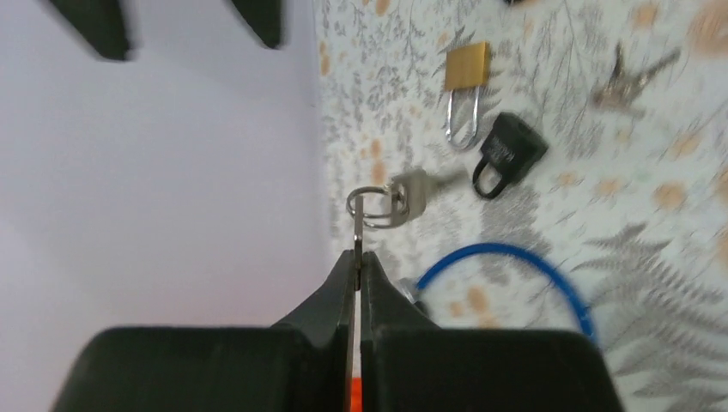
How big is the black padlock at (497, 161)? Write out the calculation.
Actual span ≈ 8.9 cm
Opposite edges: (474, 189), (528, 126)
Apparent span = √((528 - 474)² + (189 - 126)²) = 83 px
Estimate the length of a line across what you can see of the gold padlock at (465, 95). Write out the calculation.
Actual span ≈ 11.3 cm
Opposite edges: (462, 150), (468, 46)
Apparent span = √((468 - 462)² + (150 - 46)²) = 104 px
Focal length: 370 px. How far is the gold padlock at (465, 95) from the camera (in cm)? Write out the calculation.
Depth = focal length × actual span / apparent span = 370 × 11.3 / 104 = 40.2 cm
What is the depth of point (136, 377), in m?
0.031
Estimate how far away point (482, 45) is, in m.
0.390
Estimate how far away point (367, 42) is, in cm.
60.3
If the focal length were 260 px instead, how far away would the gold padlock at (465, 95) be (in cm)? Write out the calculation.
Depth = focal length × actual span / apparent span = 260 × 11.3 / 104 = 28.2 cm
